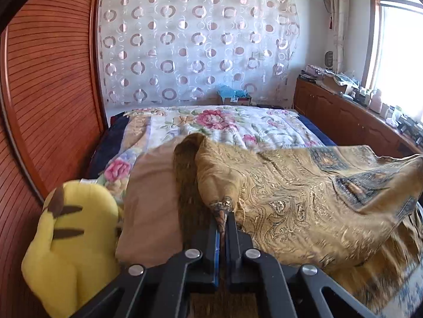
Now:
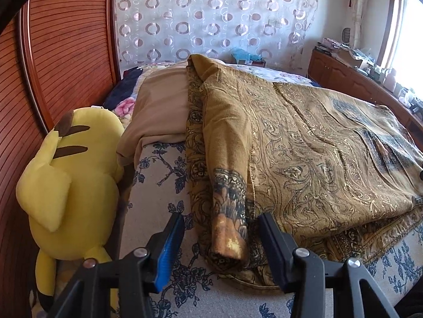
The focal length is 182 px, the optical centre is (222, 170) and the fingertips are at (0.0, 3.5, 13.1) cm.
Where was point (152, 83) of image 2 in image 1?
[140, 182]
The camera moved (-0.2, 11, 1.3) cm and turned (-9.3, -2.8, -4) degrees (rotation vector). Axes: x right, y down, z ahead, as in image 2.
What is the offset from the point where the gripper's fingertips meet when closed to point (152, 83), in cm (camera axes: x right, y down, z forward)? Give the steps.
Same point in image 1: (140, 182)
Lens distortion: too large to triangulate
Depth by eye ≈ 26.2 cm
Right of the camera ≈ -11.6 cm
Down from the camera ≈ -14.3 cm
From the fingertips = (right, down, depth) - fingertips = (-11.6, -14.3, 26.2) - (0.0, 3.5, 13.1) = (-11.6, -17.8, 13.1) cm
Would closing now pinch that exact spot? no
